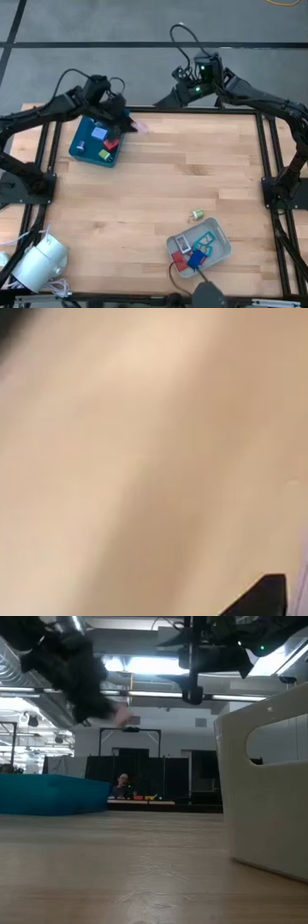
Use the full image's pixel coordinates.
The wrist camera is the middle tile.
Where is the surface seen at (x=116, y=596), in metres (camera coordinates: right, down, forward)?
(-0.018, 0.070, 0.317)

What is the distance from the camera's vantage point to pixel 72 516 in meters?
0.342

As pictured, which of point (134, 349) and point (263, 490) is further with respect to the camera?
point (134, 349)

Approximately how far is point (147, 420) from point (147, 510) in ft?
0.215

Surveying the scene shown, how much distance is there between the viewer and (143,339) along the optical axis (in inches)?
16.85

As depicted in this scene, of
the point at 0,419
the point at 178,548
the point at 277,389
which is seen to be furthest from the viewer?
the point at 277,389

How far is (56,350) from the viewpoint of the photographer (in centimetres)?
41.1

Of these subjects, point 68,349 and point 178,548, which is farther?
point 68,349

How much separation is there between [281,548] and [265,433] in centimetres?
8.6

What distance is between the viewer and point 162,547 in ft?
1.102

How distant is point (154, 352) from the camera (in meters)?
0.422

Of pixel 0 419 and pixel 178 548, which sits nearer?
pixel 178 548

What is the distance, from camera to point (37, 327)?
1.380ft

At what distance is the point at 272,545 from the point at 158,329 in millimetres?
181

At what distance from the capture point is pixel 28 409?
1.248 feet

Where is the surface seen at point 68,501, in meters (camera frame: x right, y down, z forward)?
(-0.045, 0.022, 0.347)

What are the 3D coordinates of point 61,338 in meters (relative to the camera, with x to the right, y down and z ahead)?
(-0.057, -0.080, 0.418)

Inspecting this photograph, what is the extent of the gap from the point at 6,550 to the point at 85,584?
43 mm

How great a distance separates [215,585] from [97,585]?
0.201ft

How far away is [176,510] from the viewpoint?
351 mm

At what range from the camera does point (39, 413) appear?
0.380m

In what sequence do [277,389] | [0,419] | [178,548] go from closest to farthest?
[178,548]
[0,419]
[277,389]

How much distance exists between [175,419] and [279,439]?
2.74 inches
